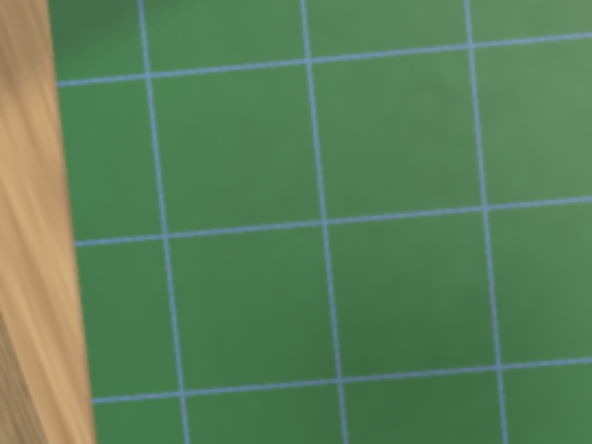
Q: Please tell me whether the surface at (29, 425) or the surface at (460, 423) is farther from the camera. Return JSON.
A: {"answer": "surface at (29, 425)"}
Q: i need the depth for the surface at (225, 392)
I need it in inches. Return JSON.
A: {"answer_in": 12.6}
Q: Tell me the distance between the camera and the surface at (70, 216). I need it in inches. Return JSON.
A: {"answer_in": 12.8}
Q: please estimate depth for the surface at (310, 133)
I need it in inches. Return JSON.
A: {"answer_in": 11.9}
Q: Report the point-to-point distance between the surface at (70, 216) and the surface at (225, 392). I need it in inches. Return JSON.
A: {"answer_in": 3.3}
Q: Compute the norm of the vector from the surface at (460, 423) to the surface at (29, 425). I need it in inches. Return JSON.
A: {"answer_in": 38.7}
